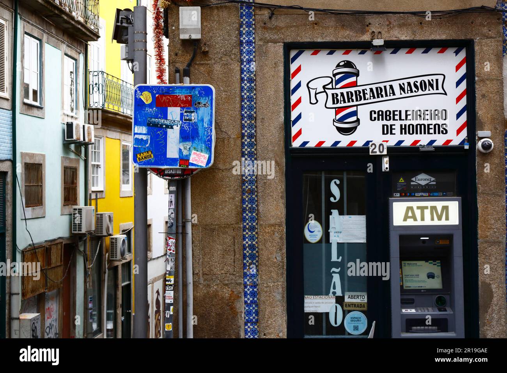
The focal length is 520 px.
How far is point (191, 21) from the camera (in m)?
5.660
